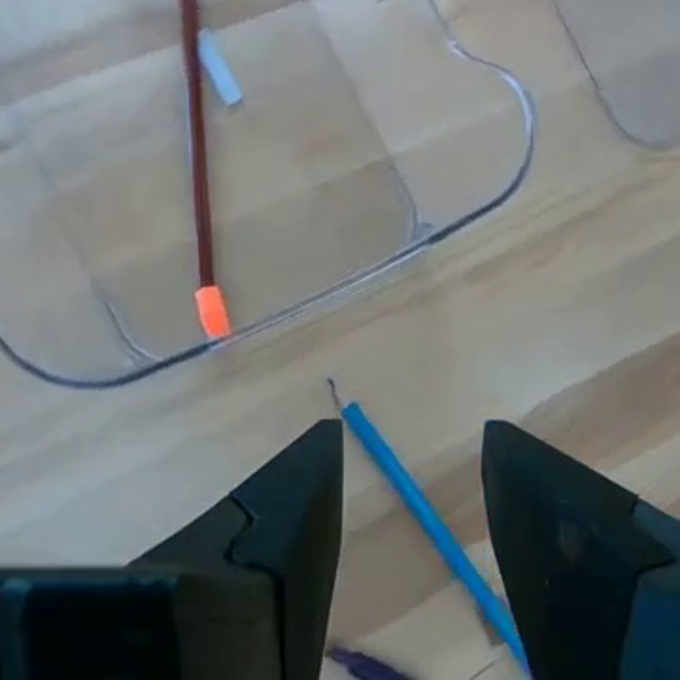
The red pencil at (197, 159) appears at a camera distance of 28 cm.
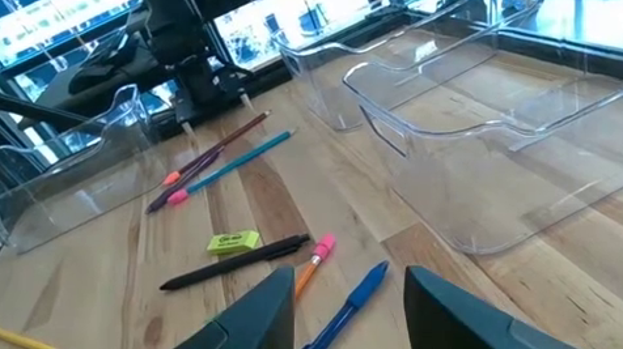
The blue pen at (338, 322) appears at a camera distance of 28 cm.
